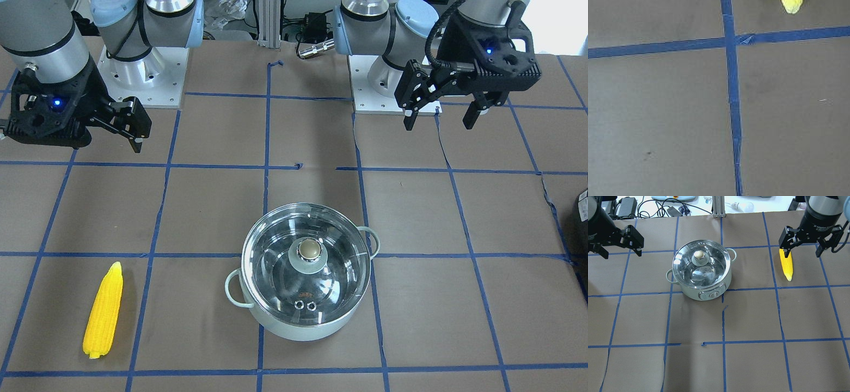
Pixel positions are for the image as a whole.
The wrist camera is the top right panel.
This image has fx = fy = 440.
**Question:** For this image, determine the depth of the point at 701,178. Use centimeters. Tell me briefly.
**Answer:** Roughly 47.1cm.

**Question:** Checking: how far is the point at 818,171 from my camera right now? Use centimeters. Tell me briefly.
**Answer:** It's about 46.5cm away.

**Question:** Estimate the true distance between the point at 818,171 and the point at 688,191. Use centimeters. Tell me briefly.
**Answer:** I get 14.0cm.

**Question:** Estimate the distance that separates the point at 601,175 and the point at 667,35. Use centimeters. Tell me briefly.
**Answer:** About 16.5cm, straight-line.

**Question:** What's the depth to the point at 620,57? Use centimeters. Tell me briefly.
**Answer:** Close to 44.2cm.

